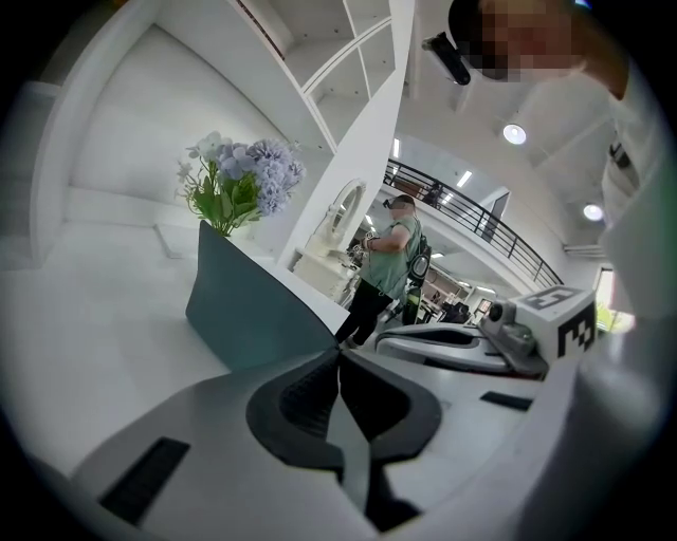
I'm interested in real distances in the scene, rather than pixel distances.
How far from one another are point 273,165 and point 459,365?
27.5 centimetres

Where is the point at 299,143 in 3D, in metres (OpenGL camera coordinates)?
(-0.162, 0.560, -0.577)

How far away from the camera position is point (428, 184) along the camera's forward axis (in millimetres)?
3790

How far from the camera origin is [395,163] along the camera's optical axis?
396.8 cm

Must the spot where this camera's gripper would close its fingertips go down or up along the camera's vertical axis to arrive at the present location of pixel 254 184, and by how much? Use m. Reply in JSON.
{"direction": "up", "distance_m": 0.167}

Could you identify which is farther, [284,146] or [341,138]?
[341,138]

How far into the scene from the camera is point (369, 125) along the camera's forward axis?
104.5 centimetres

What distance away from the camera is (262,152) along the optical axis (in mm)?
173

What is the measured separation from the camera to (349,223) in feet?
5.942

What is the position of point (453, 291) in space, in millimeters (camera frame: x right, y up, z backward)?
(3561, -606, -4258)

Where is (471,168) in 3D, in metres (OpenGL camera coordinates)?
(4.118, 3.172, -3.533)

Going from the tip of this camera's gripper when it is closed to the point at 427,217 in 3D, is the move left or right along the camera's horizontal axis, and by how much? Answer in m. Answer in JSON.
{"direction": "right", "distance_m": 2.356}

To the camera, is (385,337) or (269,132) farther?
(269,132)

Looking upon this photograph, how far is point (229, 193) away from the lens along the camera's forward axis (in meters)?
0.184

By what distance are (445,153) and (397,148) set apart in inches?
60.30

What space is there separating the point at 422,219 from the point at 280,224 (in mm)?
4140

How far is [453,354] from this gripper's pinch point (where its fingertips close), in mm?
78

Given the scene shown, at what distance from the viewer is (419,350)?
0.104 meters

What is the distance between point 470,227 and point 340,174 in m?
4.479

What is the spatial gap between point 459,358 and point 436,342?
2.4cm

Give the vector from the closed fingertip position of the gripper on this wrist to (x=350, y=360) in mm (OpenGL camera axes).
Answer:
(0, -2, 20)

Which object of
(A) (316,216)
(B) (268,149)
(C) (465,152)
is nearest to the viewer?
(B) (268,149)

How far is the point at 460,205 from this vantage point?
12.028ft

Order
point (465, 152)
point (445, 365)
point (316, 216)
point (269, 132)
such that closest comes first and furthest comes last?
point (445, 365) → point (269, 132) → point (316, 216) → point (465, 152)

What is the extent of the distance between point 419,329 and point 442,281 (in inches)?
208.25

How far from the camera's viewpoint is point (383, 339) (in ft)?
0.418

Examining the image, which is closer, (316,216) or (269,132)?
(269,132)
